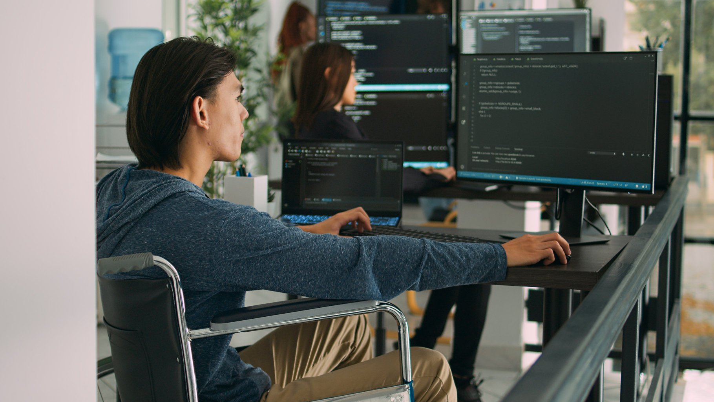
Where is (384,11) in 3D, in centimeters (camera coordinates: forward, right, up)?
(457, 18, 126)

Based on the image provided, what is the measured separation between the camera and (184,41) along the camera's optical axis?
1273 mm

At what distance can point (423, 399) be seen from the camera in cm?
122

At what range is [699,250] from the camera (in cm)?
550

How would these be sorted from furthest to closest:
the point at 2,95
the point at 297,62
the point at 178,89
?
1. the point at 297,62
2. the point at 178,89
3. the point at 2,95

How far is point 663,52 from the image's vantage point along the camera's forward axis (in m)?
5.33

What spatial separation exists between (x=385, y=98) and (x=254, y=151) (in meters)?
1.15

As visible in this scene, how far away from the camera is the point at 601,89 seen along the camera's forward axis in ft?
5.31

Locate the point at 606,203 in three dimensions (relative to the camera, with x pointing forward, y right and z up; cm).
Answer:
(255, 92, -1)

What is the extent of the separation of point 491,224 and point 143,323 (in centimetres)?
223

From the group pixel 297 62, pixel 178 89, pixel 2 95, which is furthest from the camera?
pixel 297 62

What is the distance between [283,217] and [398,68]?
1104mm

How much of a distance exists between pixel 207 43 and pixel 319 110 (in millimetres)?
1185

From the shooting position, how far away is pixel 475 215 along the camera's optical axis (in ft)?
10.1

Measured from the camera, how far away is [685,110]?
17.7ft

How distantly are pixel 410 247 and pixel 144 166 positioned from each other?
53 cm

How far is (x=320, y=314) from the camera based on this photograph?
1.10 meters

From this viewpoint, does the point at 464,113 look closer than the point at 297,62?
Yes

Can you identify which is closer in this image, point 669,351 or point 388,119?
point 669,351

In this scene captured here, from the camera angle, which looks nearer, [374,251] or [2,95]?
[2,95]

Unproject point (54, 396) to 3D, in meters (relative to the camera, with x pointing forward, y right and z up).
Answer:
(0.74, -0.32, -0.21)

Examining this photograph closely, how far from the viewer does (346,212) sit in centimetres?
174

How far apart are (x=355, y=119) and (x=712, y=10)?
3.91 metres
